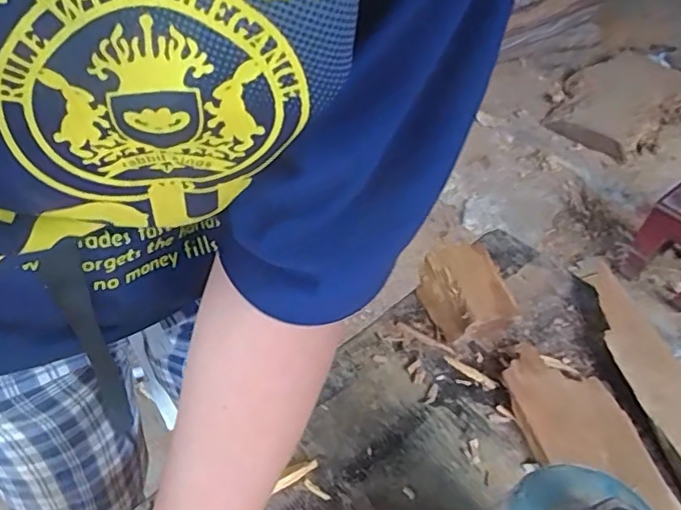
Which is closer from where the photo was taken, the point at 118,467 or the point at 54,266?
the point at 54,266

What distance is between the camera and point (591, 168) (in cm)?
202.4

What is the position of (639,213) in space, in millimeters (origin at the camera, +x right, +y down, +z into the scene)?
(893, -118, 1902)

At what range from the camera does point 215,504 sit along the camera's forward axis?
0.930ft

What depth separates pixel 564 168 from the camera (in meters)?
2.005

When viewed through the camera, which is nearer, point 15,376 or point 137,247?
point 137,247

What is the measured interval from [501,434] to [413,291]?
7.28 inches

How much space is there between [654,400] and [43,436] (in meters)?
0.575

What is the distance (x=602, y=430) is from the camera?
1.862 feet

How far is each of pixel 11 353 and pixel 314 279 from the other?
0.233 meters

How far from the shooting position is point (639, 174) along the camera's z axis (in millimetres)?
2091

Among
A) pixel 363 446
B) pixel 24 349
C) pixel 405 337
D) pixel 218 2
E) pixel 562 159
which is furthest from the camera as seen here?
pixel 562 159

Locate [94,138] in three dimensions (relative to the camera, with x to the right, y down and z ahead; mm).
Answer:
(-72, -34, 161)

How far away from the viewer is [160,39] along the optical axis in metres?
0.144

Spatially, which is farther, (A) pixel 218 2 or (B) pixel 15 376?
(B) pixel 15 376

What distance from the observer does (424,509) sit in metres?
0.505

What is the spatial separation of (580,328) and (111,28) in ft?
2.142

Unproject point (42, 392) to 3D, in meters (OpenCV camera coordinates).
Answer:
(-0.234, 0.108, 0.416)

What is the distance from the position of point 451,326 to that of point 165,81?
0.525m

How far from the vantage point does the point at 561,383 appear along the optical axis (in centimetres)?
60.6

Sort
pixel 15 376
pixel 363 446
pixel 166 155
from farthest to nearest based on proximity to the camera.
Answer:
pixel 363 446
pixel 15 376
pixel 166 155

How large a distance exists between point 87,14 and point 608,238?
76.26 inches

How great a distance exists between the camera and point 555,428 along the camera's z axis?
1.837ft
